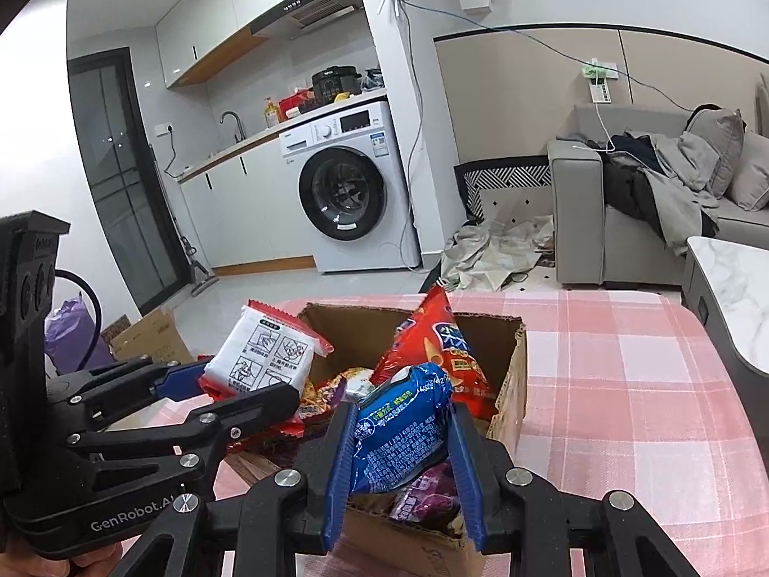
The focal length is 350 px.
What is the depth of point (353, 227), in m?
1.72
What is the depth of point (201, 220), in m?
2.32
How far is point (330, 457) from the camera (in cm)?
8.4
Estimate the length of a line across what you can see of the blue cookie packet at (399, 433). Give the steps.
Real span ~ 4.6 cm
Opposite edges: (393, 489), (408, 367)
Span in pixels = sqrt((408 - 393)**2 + (489 - 367)**2) = 123 px
